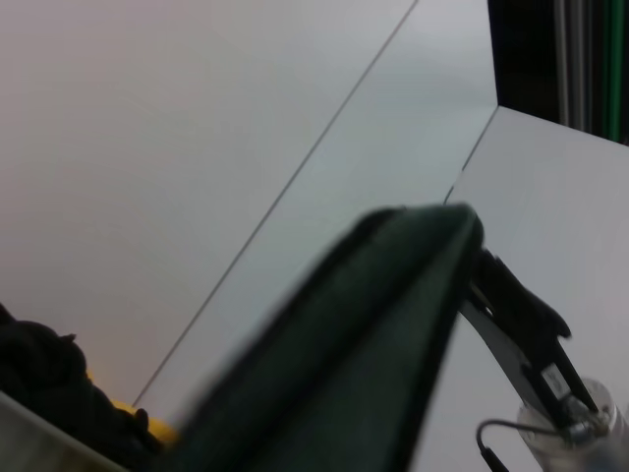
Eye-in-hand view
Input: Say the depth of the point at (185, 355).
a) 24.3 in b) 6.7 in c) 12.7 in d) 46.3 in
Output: a
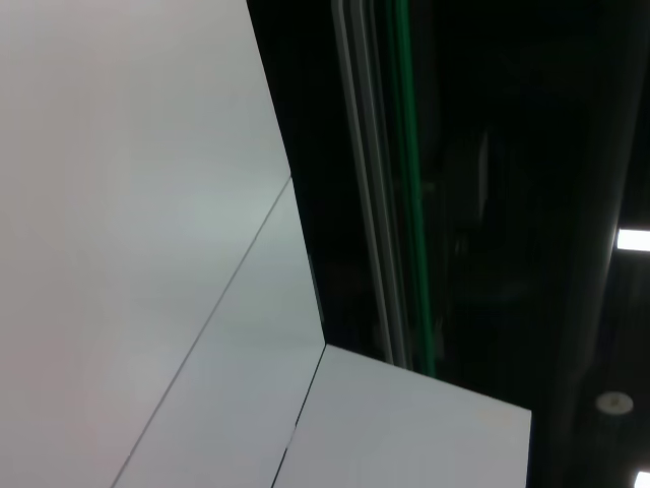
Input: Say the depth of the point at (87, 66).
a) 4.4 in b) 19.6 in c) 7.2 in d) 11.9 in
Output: b
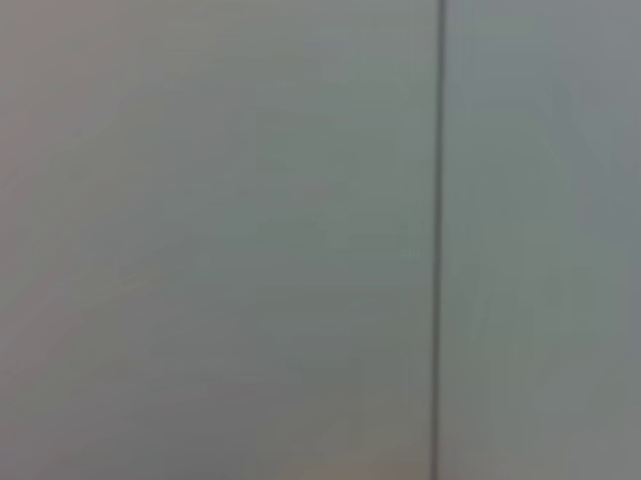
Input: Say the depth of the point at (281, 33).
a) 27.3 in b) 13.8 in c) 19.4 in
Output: b
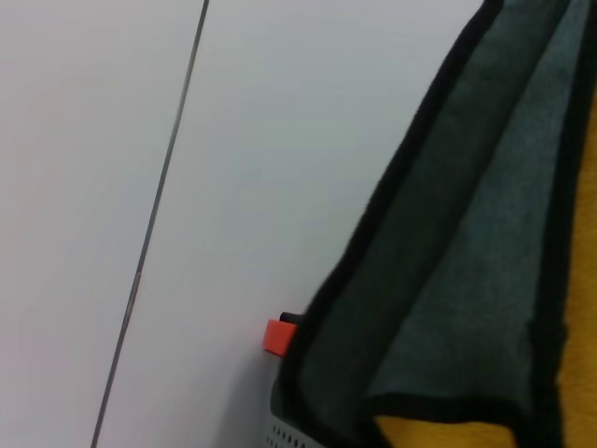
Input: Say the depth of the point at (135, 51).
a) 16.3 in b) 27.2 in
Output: a
